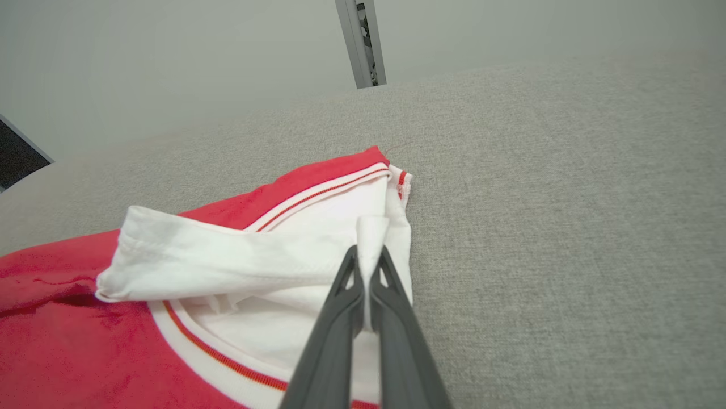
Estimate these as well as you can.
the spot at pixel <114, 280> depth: 14.2 cm
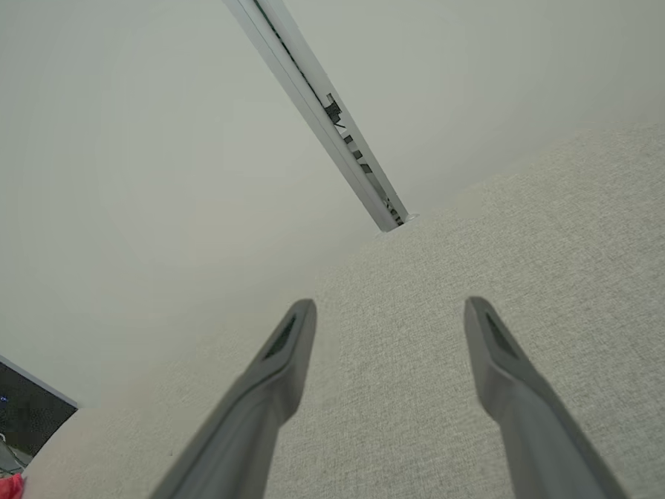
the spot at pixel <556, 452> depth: 5.6 cm
